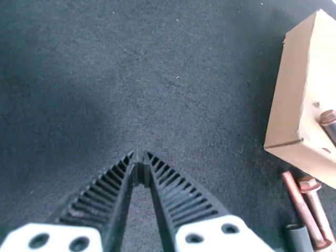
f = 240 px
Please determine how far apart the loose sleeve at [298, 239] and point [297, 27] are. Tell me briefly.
About 212mm.
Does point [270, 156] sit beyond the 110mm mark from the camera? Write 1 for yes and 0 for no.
1
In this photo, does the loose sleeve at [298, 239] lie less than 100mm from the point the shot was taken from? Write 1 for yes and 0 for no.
0
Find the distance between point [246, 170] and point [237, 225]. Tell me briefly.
Looks like 130mm.
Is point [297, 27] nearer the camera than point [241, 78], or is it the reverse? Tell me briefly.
Looks like point [241, 78].
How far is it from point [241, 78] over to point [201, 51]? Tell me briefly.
roughly 46mm
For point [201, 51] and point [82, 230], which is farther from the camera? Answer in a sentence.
That would be point [201, 51].
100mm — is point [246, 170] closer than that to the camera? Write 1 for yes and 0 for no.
0
